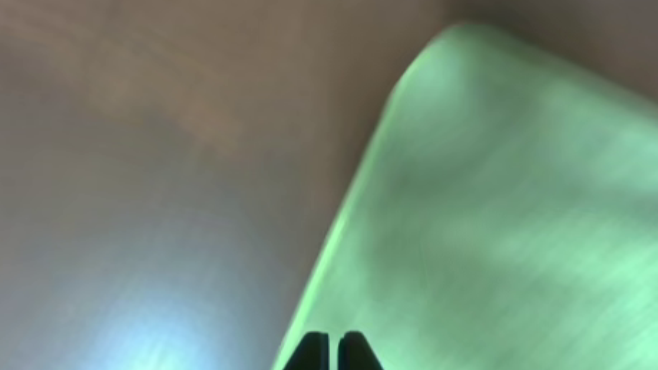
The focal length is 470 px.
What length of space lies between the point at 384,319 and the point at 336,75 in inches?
4.57

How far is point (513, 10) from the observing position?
228 mm

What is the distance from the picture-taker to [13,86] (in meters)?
0.22

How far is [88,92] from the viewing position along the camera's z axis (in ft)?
0.71

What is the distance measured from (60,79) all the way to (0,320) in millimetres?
113

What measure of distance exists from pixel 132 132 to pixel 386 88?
121 mm

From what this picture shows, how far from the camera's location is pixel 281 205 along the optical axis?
216 millimetres

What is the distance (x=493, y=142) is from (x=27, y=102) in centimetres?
22.0

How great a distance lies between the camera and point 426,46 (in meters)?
0.23

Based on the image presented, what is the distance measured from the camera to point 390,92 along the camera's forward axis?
0.22 meters

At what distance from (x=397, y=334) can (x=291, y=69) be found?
0.13 m

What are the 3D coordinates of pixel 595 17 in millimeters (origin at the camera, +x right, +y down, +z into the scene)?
(132, -83, 229)

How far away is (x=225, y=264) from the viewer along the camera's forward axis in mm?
213

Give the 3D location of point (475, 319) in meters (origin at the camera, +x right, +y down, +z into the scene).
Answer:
(0.068, 0.062, 0.214)

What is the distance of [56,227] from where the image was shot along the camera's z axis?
0.695 feet

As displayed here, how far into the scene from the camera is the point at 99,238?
0.696 feet

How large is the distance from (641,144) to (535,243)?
0.07 m

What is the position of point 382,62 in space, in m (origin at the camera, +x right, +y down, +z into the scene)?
(0.025, -0.059, 0.223)
